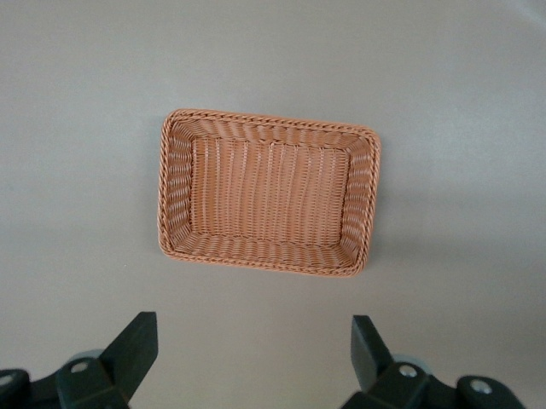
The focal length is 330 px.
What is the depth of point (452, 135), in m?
0.568
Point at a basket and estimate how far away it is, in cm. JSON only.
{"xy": [262, 192], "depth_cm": 58.7}
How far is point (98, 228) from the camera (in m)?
0.606
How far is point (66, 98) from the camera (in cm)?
57.4
